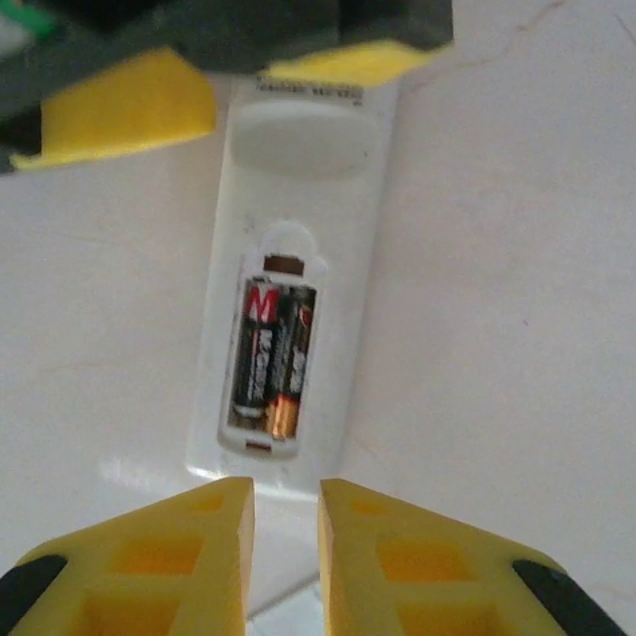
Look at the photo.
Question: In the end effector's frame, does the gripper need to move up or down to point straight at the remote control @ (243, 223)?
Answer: up

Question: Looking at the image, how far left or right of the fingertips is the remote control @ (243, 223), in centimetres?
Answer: left by 1.3

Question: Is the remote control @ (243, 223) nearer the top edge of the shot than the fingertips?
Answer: yes

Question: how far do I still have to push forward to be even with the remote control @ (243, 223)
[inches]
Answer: 3.2

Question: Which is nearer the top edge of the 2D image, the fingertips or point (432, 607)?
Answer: the fingertips

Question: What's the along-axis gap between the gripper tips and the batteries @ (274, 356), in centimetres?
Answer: 6.5

